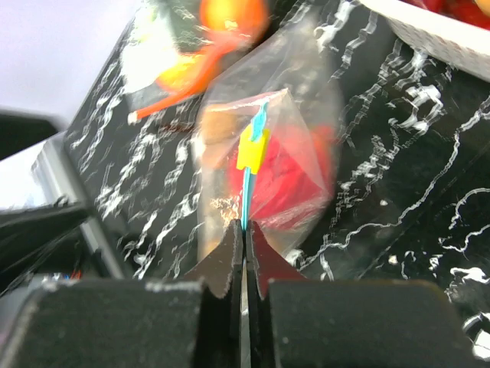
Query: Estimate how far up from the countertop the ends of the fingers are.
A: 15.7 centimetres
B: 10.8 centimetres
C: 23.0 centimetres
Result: A
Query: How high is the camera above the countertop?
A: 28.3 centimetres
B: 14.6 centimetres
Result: A
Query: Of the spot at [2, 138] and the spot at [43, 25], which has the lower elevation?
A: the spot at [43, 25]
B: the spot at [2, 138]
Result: A
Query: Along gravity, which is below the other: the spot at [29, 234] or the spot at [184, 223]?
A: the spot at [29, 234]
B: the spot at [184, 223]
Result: B
